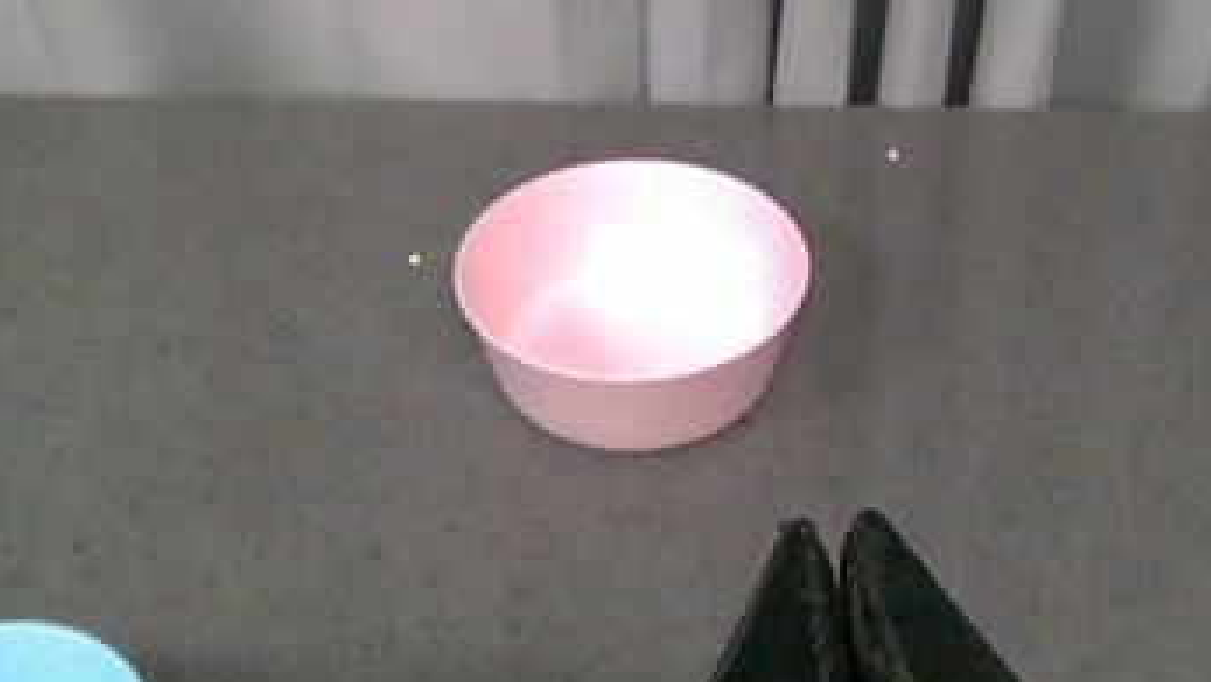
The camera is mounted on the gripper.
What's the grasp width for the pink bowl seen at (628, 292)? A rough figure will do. ~12 cm
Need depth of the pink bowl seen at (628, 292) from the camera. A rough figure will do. ~53 cm
